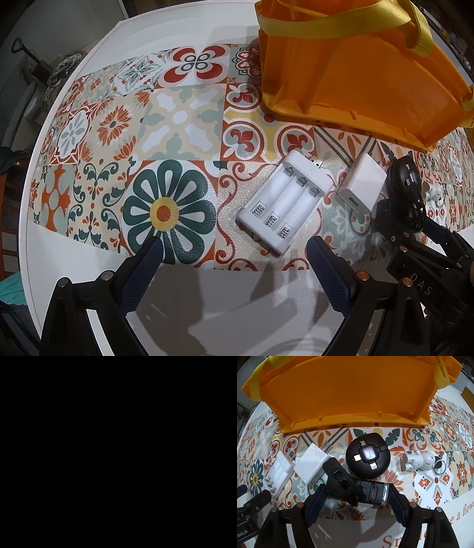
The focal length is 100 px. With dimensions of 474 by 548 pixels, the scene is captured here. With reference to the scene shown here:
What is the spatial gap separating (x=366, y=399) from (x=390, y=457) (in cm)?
8.3

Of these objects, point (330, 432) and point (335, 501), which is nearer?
point (335, 501)

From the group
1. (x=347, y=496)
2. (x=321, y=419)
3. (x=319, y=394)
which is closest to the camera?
(x=347, y=496)

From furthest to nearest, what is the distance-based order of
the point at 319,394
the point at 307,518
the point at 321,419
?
the point at 321,419, the point at 319,394, the point at 307,518

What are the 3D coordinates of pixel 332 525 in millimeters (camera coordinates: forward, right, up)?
(102, -30, -96)

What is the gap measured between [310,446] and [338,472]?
0.209 feet

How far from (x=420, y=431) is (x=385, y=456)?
10.2cm

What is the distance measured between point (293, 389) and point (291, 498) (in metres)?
0.156

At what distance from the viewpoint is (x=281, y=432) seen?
15.3 centimetres

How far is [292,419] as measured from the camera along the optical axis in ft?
0.476

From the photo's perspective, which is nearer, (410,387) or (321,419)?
(410,387)

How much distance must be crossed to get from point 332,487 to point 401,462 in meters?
0.092

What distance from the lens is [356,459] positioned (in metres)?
0.108

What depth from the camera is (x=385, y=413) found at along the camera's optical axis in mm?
144

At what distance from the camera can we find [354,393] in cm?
10.9

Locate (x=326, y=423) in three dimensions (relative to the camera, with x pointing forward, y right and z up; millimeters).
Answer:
(146, -45, 46)

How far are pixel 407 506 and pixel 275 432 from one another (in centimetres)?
27.7

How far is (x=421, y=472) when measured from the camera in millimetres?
120

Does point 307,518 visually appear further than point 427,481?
No

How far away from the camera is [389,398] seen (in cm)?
11.4

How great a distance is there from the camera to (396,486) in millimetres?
116

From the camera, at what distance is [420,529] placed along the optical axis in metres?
0.040

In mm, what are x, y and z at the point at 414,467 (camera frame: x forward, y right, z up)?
(109, 75, -18)
